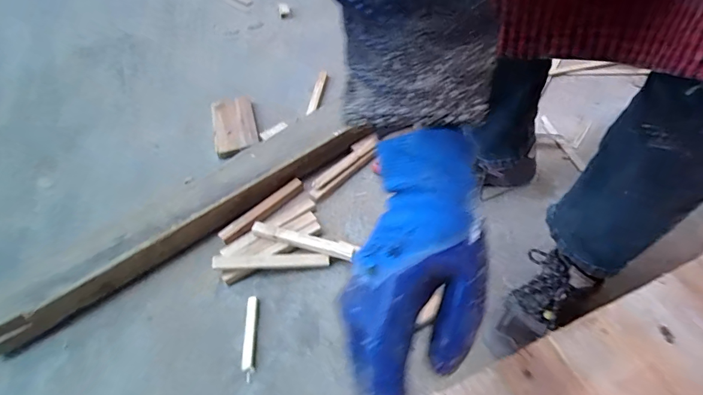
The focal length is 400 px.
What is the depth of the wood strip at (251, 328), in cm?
59.7
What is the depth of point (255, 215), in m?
0.72
